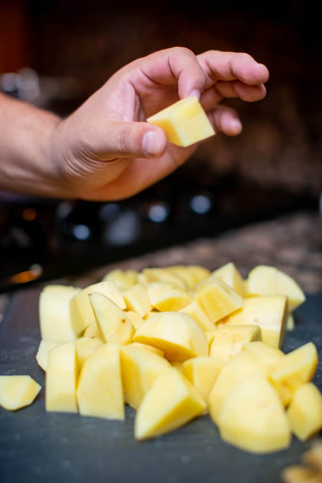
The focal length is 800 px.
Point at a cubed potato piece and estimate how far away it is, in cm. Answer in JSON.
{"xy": [254, 417], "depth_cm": 39.4}
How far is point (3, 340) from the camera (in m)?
0.524
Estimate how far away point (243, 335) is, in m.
0.456
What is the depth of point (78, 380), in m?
0.440
